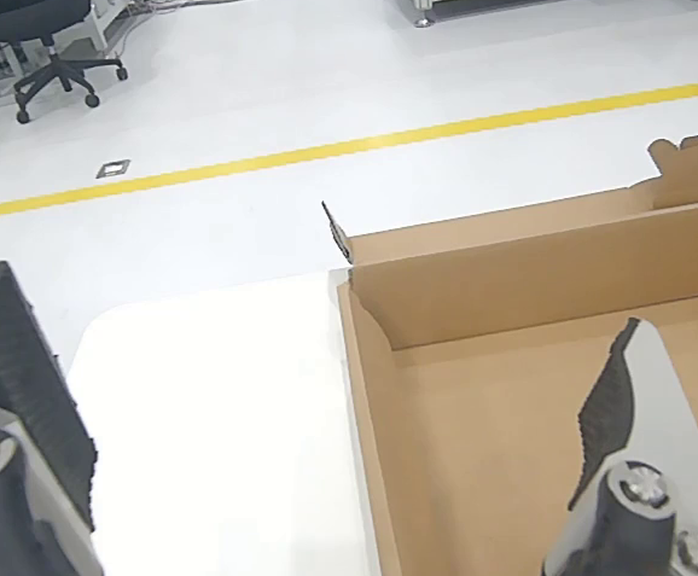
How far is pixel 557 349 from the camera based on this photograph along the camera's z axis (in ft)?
1.288

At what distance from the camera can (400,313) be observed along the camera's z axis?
1.320ft

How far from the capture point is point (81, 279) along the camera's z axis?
1.778 metres

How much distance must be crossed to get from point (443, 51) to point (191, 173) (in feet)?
4.437

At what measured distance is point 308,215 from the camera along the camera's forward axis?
6.136ft

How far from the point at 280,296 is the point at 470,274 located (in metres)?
0.165

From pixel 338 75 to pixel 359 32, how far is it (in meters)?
0.542

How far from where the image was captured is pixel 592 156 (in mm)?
1912

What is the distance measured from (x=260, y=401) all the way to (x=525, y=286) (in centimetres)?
20.0

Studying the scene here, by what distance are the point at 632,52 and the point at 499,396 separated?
8.440 ft

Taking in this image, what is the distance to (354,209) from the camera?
1.869m

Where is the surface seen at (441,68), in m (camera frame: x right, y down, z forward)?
(0.410, -0.977, 2.586)

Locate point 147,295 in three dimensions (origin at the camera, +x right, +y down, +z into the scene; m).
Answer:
(-0.596, 0.022, 1.680)

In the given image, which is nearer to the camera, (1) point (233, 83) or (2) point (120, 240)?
(2) point (120, 240)

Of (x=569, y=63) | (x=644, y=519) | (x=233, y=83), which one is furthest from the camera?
(x=233, y=83)

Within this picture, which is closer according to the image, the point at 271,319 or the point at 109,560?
the point at 109,560

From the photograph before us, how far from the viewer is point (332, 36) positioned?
3084mm

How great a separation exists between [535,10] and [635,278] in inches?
117.83

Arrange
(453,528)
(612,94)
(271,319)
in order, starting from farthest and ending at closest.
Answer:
(612,94) → (271,319) → (453,528)

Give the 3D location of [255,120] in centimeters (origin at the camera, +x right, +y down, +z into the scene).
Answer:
(-40.1, -72.0, 246.1)

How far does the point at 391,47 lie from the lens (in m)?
2.836

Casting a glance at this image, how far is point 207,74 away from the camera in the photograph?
9.684 ft

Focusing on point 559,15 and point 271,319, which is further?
point 559,15
